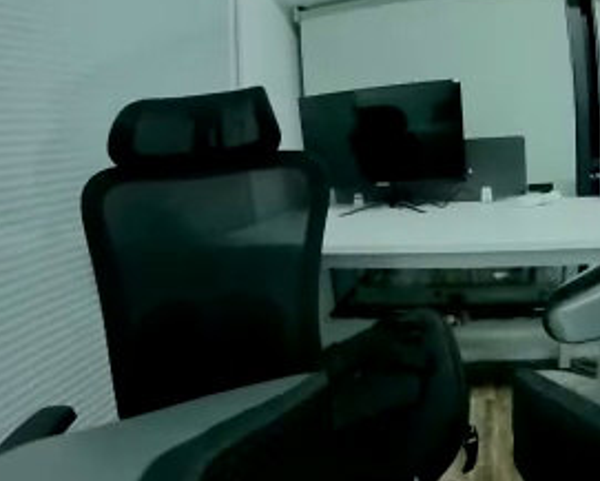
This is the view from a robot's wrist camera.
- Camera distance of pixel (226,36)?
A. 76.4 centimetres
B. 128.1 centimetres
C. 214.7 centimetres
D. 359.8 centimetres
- B
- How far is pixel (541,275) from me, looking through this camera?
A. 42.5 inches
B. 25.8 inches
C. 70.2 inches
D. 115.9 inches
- C
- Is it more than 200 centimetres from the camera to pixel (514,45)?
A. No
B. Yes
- A
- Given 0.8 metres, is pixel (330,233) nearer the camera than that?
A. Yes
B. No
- B
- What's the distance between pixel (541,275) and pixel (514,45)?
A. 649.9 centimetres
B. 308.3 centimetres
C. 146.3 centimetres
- C
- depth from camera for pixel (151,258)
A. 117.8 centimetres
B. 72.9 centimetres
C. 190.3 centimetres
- B
